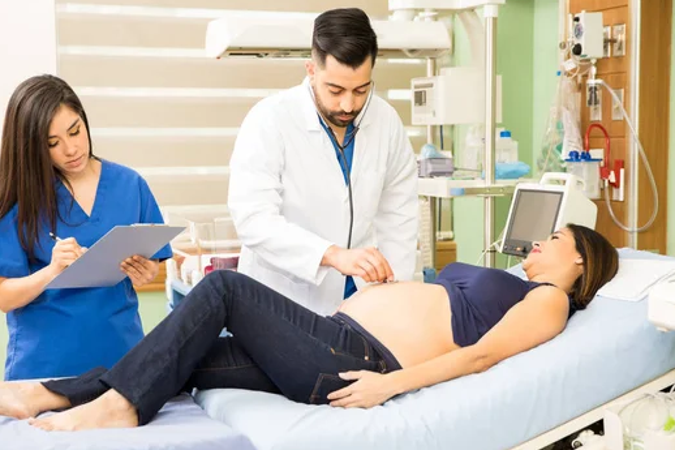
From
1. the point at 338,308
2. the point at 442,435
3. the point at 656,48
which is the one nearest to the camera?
the point at 442,435

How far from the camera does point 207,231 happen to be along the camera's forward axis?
3009 millimetres

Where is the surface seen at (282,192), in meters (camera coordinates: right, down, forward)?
(-0.15, -0.09, 2.36)

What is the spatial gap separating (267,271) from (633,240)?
155 centimetres

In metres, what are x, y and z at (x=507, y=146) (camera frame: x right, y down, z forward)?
(0.71, -0.33, 3.67)

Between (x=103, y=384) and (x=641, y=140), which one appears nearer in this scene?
(x=103, y=384)

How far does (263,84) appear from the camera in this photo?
3.88 m

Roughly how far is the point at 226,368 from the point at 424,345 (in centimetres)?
47

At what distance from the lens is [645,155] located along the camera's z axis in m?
3.21

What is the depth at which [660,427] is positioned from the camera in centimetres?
195

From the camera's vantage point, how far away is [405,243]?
2.53 metres

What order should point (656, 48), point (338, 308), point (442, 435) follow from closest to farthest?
point (442, 435) < point (338, 308) < point (656, 48)

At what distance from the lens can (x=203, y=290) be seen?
1.97 metres

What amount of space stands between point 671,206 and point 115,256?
2.18 metres

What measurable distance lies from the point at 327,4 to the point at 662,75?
150cm

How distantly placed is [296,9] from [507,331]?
7.34 feet

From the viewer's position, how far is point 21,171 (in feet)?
6.65

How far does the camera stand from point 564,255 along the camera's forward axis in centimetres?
238

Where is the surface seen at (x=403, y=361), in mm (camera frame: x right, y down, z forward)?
(156, 325, 2097)

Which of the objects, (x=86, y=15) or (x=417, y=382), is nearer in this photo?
(x=417, y=382)

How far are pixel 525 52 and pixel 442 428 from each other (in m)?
2.56

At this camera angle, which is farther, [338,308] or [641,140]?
[641,140]

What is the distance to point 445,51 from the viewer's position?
11.1 feet
